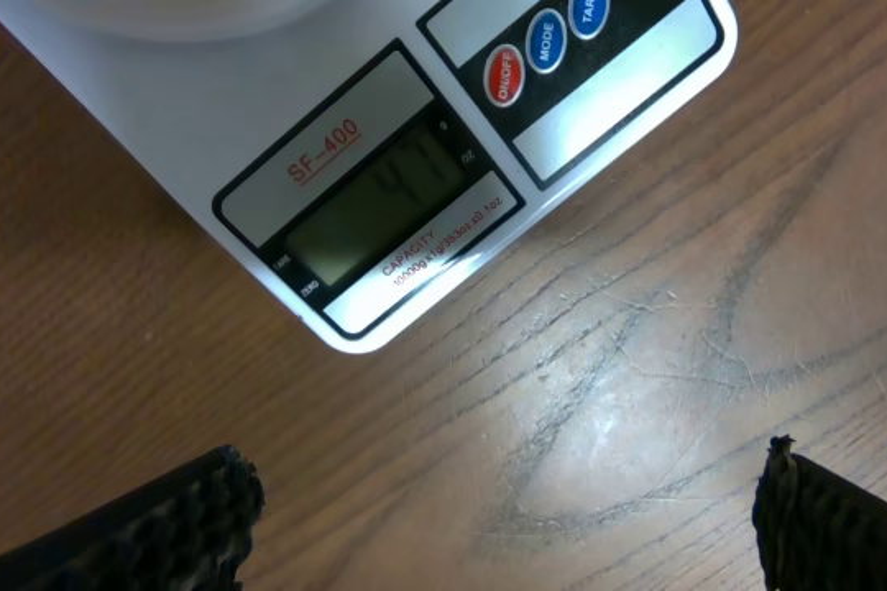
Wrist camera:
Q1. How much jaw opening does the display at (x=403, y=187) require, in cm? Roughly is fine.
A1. I'd say 2 cm.

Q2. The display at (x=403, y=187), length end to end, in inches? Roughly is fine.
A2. It's about 2 in long.

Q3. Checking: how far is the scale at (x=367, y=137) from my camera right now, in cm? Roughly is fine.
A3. I'd say 14 cm.

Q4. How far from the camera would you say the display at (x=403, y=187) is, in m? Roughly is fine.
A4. The depth is 0.15 m.

